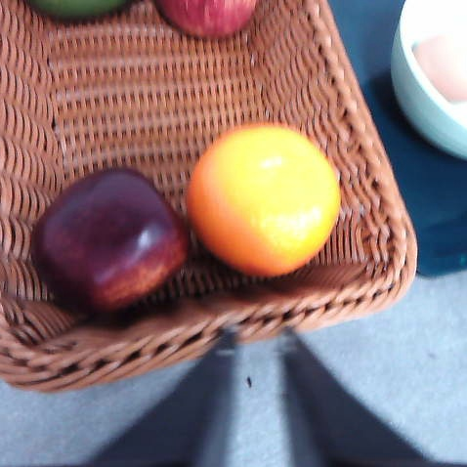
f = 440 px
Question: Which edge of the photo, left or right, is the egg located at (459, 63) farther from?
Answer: left

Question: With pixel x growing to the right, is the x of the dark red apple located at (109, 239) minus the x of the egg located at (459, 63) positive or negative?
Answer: negative

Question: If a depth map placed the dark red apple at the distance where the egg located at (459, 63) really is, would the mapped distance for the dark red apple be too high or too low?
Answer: too high

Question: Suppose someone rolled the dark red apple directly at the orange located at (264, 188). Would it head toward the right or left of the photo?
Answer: right

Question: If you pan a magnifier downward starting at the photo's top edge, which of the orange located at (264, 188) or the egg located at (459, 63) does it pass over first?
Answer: the egg

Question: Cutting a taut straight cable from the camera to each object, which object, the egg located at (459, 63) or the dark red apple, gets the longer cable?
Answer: the egg

